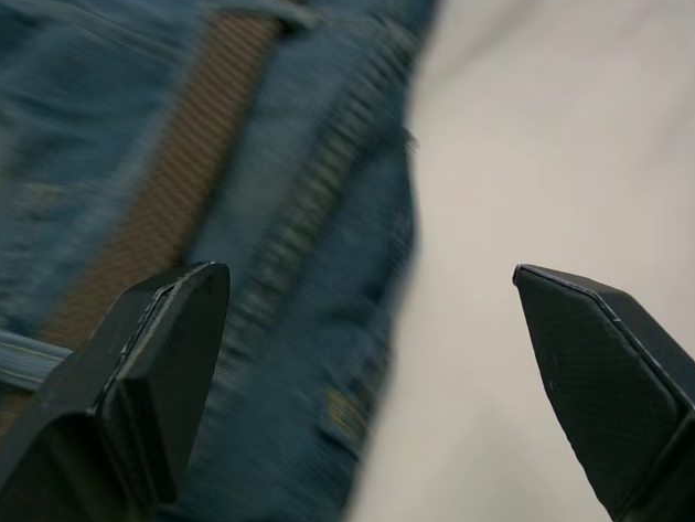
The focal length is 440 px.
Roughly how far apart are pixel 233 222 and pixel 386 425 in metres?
0.095

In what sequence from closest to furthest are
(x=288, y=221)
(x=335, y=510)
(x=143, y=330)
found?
(x=143, y=330)
(x=335, y=510)
(x=288, y=221)

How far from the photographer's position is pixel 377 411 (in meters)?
0.144

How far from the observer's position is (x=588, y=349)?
2.89 inches

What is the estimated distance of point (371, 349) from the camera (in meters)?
0.153

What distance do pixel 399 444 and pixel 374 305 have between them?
0.162 feet

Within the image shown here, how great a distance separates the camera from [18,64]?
204mm

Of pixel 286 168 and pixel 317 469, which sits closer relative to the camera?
pixel 317 469

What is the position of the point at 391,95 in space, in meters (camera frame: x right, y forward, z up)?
(0.021, 0.209, 0.080)

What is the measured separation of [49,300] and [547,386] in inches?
6.28

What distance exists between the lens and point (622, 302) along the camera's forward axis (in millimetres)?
71

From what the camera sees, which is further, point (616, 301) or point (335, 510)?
point (335, 510)

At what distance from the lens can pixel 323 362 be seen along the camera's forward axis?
14.9 centimetres

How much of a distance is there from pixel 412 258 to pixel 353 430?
71 mm

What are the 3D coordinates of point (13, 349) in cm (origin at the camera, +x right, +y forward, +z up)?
(-10.9, 13.9, -2.9)

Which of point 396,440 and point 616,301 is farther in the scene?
point 396,440

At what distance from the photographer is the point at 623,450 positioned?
0.218 feet

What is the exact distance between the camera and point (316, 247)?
0.552 ft

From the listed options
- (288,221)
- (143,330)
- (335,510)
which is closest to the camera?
(143,330)

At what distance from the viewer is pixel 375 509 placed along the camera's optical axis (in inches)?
5.01

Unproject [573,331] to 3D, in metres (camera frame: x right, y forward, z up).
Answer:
(0.041, 0.078, -0.013)

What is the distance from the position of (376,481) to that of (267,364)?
0.165 feet
